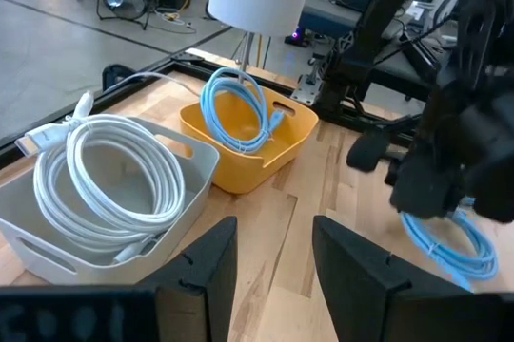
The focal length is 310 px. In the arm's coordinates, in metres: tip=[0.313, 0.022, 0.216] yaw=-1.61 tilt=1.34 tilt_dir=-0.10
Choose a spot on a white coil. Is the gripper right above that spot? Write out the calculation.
White coil: pixel (122, 180)
Spot straight below the gripper: below the image
Gap right in the image ≈ -0.136 m
Gap up in the image ≈ 0.249 m
Image right, in the arm's axes = (cos(yaw), sin(yaw)) = (cos(-1.61), sin(-1.61)) = (-0.039, -0.999)
Image up, in the arm's axes = (-sin(yaw), cos(yaw)) = (0.999, -0.039)
Move = gap right × image right + gap up × image up = -0.136 × (-0.039, -0.999) + 0.249 × (0.999, -0.039) = (0.254, 0.126) m
New position = tip + move = (0.313, 0.022) + (0.254, 0.126) = (0.567, 0.148) m
Length of the move = √(0.254² + 0.126²) = 0.284 m
Lined up (within 0.02 m)? 0.284 ≥ 0.02, so no
